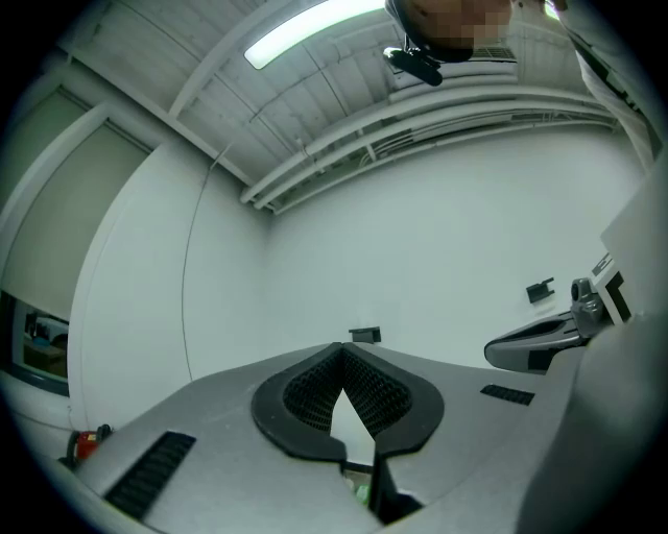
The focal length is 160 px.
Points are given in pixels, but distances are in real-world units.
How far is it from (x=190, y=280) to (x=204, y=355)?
1.809 ft

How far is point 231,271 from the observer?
124.2cm

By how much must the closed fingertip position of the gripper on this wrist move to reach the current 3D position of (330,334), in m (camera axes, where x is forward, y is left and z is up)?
(0.930, 0.043, -0.414)

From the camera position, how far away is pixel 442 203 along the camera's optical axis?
0.953 m

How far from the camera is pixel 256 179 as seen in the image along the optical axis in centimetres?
149.1

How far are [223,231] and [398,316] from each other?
5.165 ft

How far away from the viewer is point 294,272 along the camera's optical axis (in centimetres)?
137.7

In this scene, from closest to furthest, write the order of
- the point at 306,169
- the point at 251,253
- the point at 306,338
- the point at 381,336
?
the point at 381,336, the point at 306,338, the point at 306,169, the point at 251,253

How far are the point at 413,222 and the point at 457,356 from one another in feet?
2.883

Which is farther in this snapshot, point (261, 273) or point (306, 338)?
point (261, 273)

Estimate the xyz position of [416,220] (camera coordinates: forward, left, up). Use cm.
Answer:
(100.9, -57.2, 32.6)

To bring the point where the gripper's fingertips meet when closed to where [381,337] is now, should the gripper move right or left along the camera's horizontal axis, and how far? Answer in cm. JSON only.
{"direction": "right", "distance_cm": 27.0}

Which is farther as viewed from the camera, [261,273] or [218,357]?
[261,273]

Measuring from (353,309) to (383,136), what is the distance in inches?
53.68

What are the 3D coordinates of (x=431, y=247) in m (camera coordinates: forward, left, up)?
(0.909, -0.612, 0.123)

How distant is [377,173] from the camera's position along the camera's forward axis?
131.5 centimetres

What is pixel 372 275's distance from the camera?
1041mm

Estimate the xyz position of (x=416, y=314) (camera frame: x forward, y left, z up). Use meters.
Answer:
(0.834, -0.473, -0.276)

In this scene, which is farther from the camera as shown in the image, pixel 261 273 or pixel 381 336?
pixel 261 273

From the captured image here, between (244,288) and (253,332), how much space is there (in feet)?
1.336

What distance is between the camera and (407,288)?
35.70 inches

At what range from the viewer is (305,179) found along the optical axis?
173.1cm

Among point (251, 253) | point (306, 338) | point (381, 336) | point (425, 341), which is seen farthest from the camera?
point (251, 253)

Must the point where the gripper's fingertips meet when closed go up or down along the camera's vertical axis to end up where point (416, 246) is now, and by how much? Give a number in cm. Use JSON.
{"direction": "up", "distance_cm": 18.7}

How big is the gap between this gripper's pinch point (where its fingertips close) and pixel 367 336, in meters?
0.820

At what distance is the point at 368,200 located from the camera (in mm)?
1254

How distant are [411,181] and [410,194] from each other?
5.46 inches
